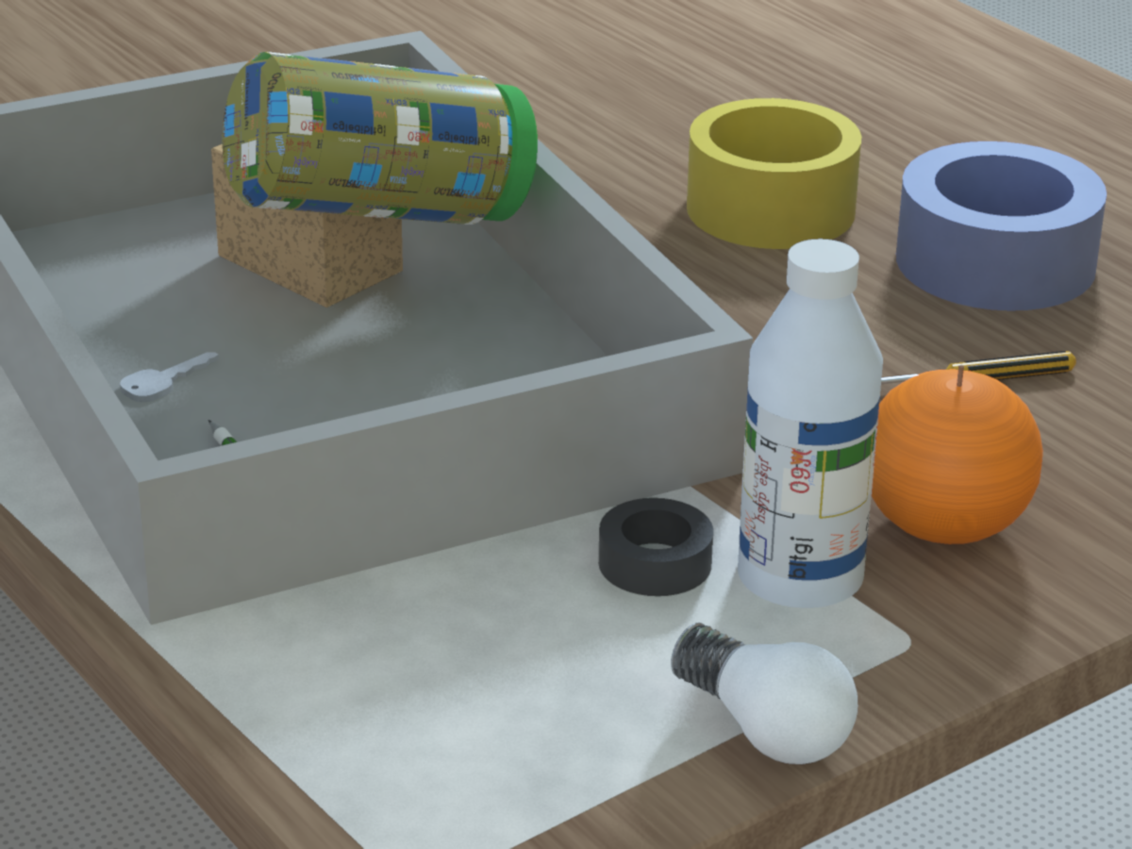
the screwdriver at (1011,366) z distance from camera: 4.3 ft
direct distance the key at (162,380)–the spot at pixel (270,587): 0.6 ft
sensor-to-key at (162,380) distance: 4.3 ft
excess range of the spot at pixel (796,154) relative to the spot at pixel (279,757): 1.5 ft
